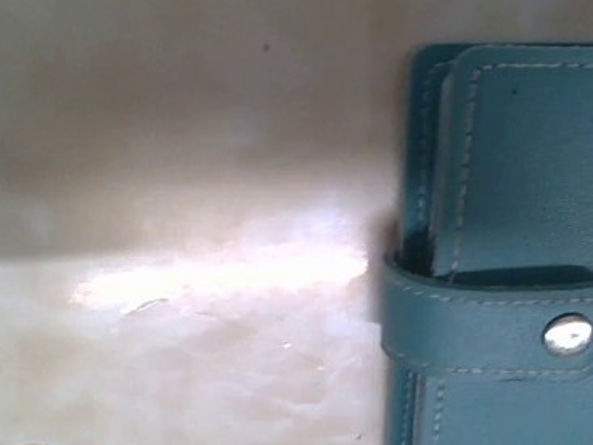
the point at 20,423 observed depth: 141 millimetres
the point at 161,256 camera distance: 130 millimetres
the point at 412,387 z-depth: 137 millimetres
